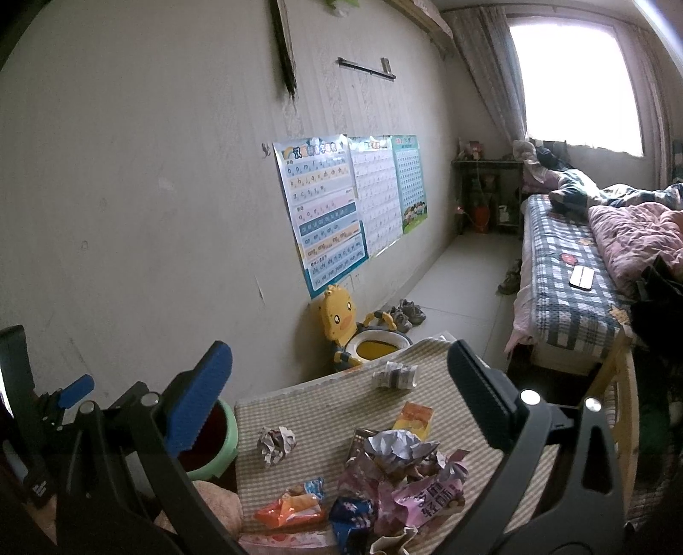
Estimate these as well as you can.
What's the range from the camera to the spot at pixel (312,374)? Around 104.4 centimetres.
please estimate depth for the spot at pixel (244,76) Approximately 62.6 centimetres.
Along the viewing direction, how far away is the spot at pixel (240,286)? Approximately 75.6 centimetres.
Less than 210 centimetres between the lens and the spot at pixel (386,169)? Yes
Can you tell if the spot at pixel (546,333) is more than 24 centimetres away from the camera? Yes
